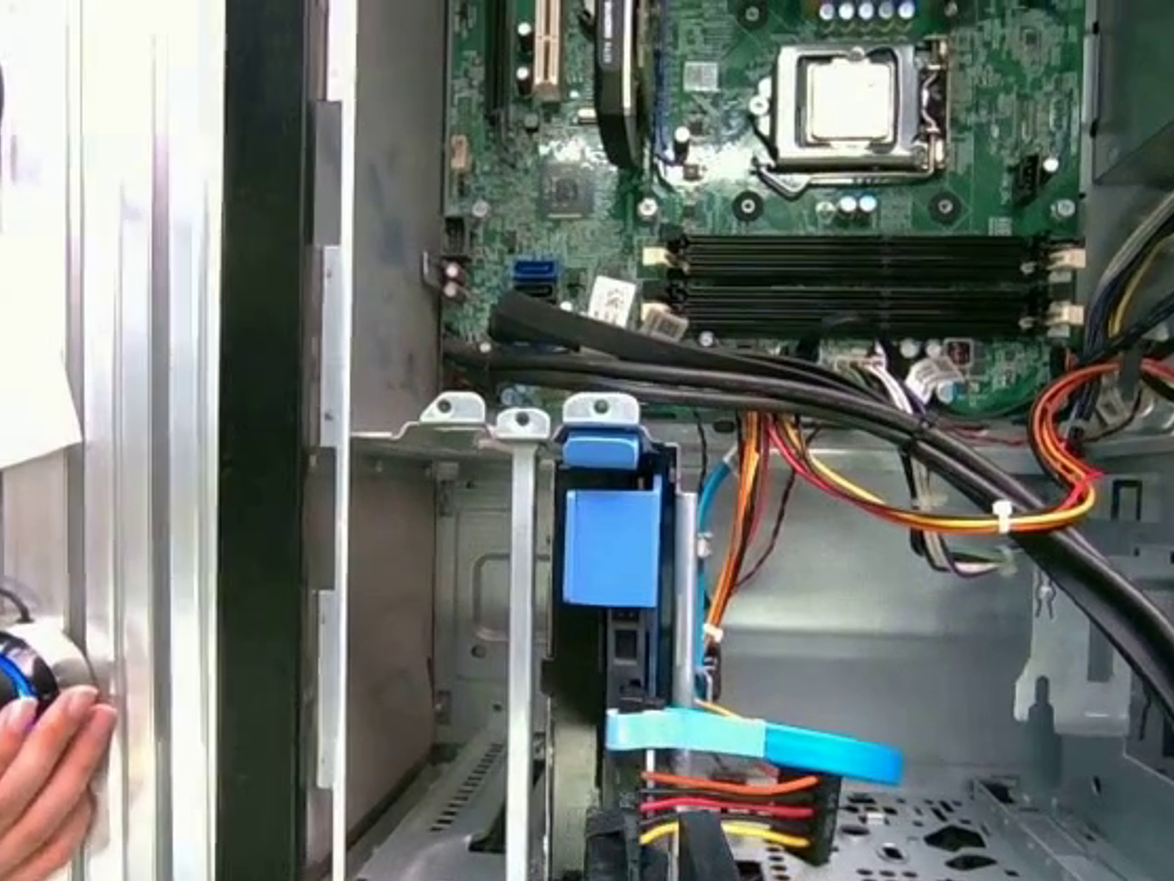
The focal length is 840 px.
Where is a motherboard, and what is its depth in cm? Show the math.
Pixel: (839, 180)
Edge pixels: (446, 201), (1080, 208)
Span in pixels = sqrt((1080 - 446)^2 + (208 - 201)^2) = 634 px
True span ≈ 24.5 cm
Distance = focal length * true span / span in pixels = 840 * 24.5 / 634 = 32.5 cm
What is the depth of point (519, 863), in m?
0.197
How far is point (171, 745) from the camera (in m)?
0.367
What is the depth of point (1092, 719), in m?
0.276
